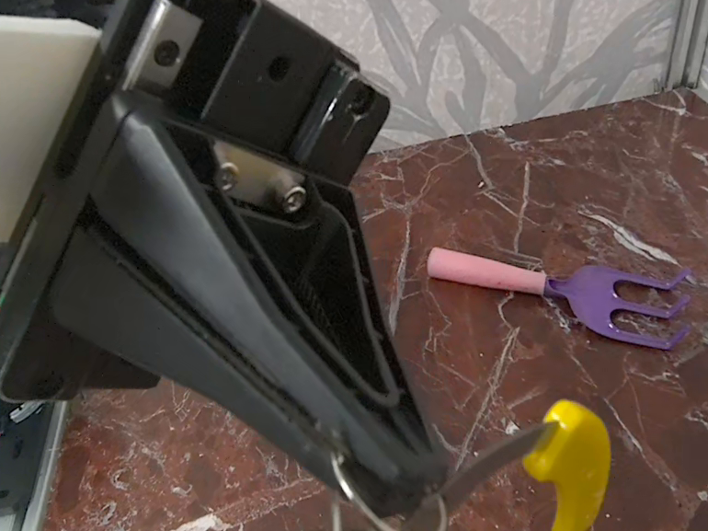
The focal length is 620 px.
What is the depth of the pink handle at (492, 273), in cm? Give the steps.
True size ≈ 10.2 cm
Edge pixels: (427, 261), (544, 284)
Size in pixels = √((544 − 427)² + (284 − 261)²) = 119 px
Distance from the camera = focal length × true size / size in pixels = 620 × 10.2 / 119 = 53.1 cm
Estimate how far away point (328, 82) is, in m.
0.16
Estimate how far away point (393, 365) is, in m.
0.12
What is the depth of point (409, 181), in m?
0.69
